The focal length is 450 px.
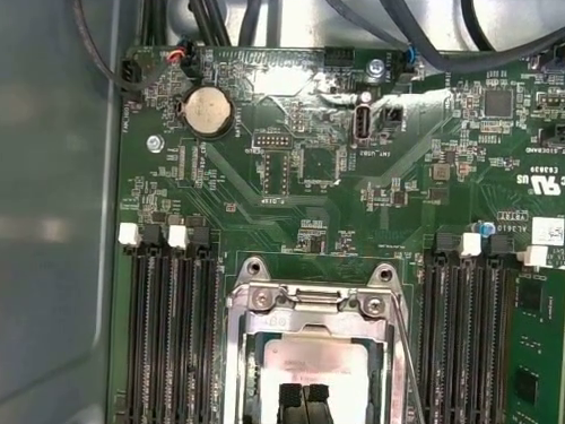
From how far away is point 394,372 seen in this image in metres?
0.184

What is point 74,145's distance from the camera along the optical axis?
0.550 feet

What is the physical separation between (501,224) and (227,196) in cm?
11.6

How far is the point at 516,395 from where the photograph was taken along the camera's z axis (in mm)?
169

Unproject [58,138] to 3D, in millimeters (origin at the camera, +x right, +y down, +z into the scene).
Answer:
(-79, -26, 157)

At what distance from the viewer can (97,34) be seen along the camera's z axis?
18.3 cm

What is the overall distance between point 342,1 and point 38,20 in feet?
0.427

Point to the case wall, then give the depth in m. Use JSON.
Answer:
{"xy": [12, 238], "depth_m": 0.134}

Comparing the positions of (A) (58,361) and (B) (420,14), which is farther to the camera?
(B) (420,14)

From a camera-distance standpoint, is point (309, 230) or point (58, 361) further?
point (309, 230)

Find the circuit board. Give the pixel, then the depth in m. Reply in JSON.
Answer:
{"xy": [305, 180], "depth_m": 0.193}

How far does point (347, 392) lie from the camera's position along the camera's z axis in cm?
17.9

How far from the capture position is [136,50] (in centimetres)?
20.2

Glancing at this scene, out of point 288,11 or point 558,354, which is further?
point 288,11

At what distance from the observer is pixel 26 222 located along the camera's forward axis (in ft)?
0.460

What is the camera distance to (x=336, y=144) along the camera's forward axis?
194 millimetres

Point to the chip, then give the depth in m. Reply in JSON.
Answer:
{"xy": [311, 354], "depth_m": 0.181}

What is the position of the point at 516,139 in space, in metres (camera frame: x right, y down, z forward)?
(0.098, -0.030, 0.189)

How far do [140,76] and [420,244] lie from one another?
142mm

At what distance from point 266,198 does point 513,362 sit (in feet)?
0.391
